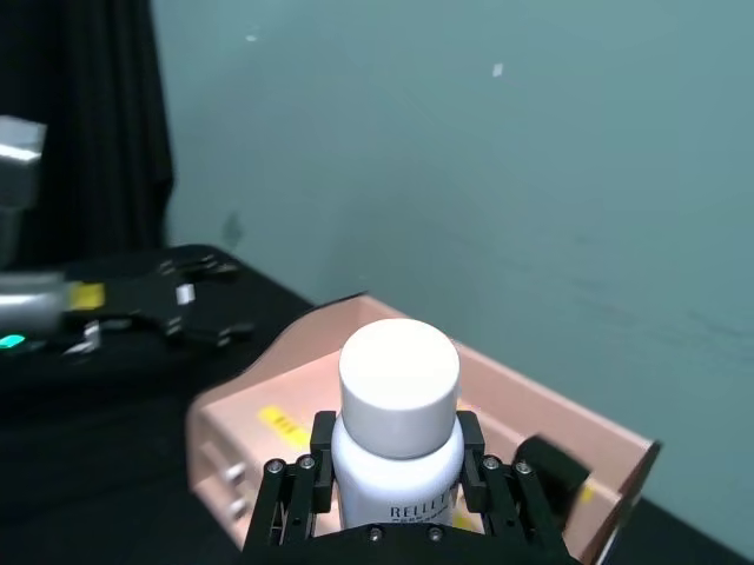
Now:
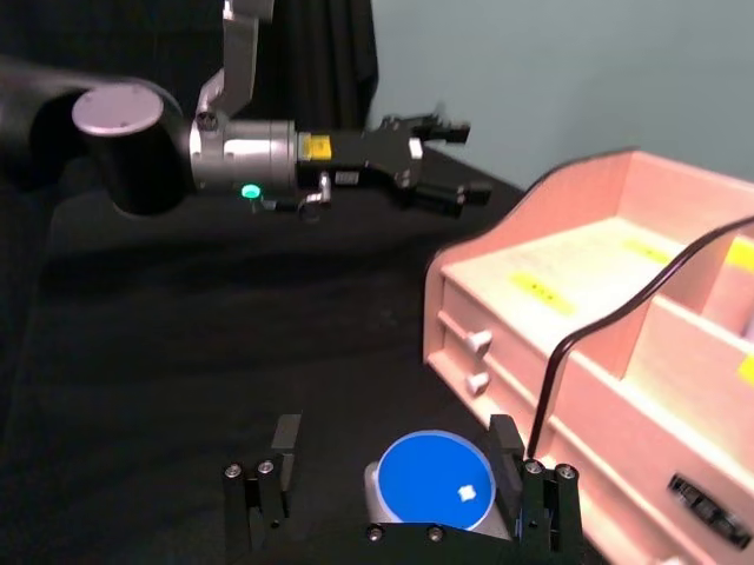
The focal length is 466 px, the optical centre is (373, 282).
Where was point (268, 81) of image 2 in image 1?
[50, 177]
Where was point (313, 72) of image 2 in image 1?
[105, 172]
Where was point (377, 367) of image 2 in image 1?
[145, 502]
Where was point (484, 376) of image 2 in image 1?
[241, 502]
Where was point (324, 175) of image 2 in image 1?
[92, 324]
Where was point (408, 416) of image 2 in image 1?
[171, 549]
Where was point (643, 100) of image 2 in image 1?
[384, 241]
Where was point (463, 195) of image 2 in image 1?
[227, 337]
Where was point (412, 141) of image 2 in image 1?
[181, 289]
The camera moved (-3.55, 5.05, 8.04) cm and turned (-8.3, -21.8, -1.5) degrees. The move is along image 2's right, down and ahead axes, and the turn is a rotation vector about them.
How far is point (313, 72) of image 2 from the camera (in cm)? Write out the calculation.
In image 1: (105, 172)
Lens distortion: small
Without the rotation = (105, 172) rotated by (8.3, 21.8, 1.5) degrees = (304, 112)
Disparity in y = 112 - 72 = 40 px
Pixels from centre = 112 - 282 = -170 px
Depth = (focal length · move down - pixels from centre · move ahead) / disparity = (466 · 5.05 - (-170) · 8.04) / 40 = (2353.3 - (-1366.8)) / 40 = 3720.1 / 40 = 93.0 cm
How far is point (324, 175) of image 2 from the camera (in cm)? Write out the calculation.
In image 1: (92, 324)
Lens distortion: small
Without the rotation = (92, 324) rotated by (8.3, 21.8, 1.5) degrees = (297, 250)
Disparity in y = 250 - 175 = 75 px
Pixels from centre = 250 - 282 = -32 px
Depth = (focal length · move down - pixels from centre · move ahead) / disparity = (466 · 5.05 - (-32) · 8.04) / 75 = (2353.3 - (-257.28)) / 75 = 2610.58 / 75 = 34.8 cm
